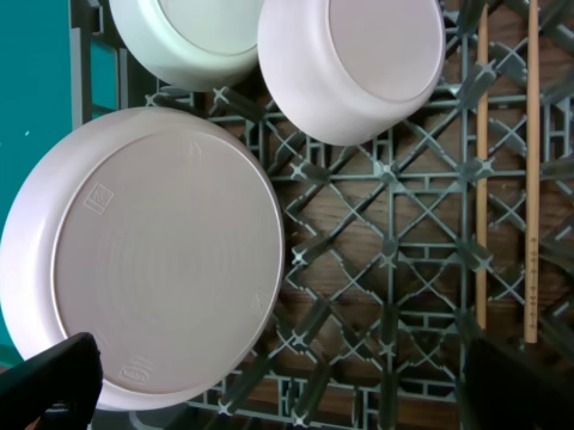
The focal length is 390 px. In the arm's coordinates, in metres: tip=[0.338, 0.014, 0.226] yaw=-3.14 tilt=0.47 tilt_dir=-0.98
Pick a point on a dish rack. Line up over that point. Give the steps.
Dish rack: at (383, 239)
Spot straight below the gripper: (362, 244)
Offset right in the image ≈ 0.017 m
Offset up in the image ≈ 0.006 m
Image right, in the arm's axes = (cos(yaw), sin(yaw)) = (cos(-3.14), sin(-3.14)) = (-1.000, -0.002)
Image up, in the arm's axes = (-sin(yaw), cos(yaw)) = (0.002, -1.000)
Move = offset right × image right + offset up × image up = 0.017 × (-1.000, -0.002) + 0.006 × (0.002, -1.000) = (-0.017, -0.006) m
Goal = tip + move = (0.338, 0.014) + (-0.017, -0.006) = (0.321, 0.008) m
Distance to move = √((-0.017)² + (-0.006)²) = 0.018 m
Already lined up (within 0.02 m)? 0.018 < 0.02, so yes
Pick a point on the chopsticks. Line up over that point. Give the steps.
Chopsticks: at (529, 179)
Spot straight below the gripper: (362, 244)
Offset right in the image ≈ 0.114 m
Offset up in the image ≈ 0.052 m
Image right, in the arm's axes = (cos(yaw), sin(yaw)) = (cos(-3.14), sin(-3.14)) = (-1.000, -0.002)
Image up, in the arm's axes = (-sin(yaw), cos(yaw)) = (0.002, -1.000)
Move = offset right × image right + offset up × image up = 0.114 × (-1.000, -0.002) + 0.052 × (0.002, -1.000) = (-0.114, -0.052) m
Goal = tip + move = (0.338, 0.014) + (-0.114, -0.052) = (0.224, -0.038) m
Distance to move = √((-0.114)² + (-0.052)²) = 0.125 m
Already lined up (within 0.02 m)? 0.125 ≥ 0.02, so no
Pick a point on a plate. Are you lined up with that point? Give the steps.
Plate: at (156, 251)
Spot straight below the gripper: (362, 244)
Offset right in the image ≈ -0.101 m
Offset up in the image ≈ 0.008 m
Image right, in the arm's axes = (cos(yaw), sin(yaw)) = (cos(-3.14), sin(-3.14)) = (-1.000, -0.002)
Image up, in the arm's axes = (-sin(yaw), cos(yaw)) = (0.002, -1.000)
Move = offset right × image right + offset up × image up = -0.101 × (-1.000, -0.002) + 0.008 × (0.002, -1.000) = (0.101, -0.008) m
Goal = tip + move = (0.338, 0.014) + (0.101, -0.008) = (0.439, 0.006) m
Distance to move = √(0.101² + (-0.008)²) = 0.101 m
Lined up (within 0.02 m)? 0.101 ≥ 0.02, so no
